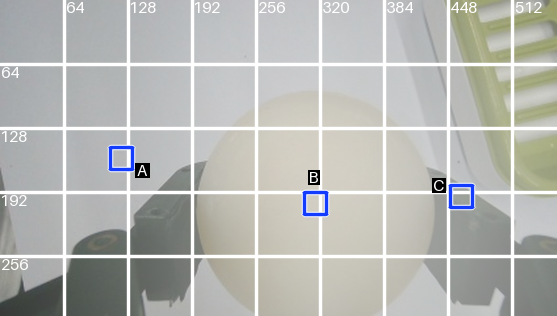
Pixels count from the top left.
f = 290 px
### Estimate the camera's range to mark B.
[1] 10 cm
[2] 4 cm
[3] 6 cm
[3]

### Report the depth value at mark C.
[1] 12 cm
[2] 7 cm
[2]

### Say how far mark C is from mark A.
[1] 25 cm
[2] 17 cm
[2]

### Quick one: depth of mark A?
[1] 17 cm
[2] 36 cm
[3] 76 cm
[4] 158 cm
[1]

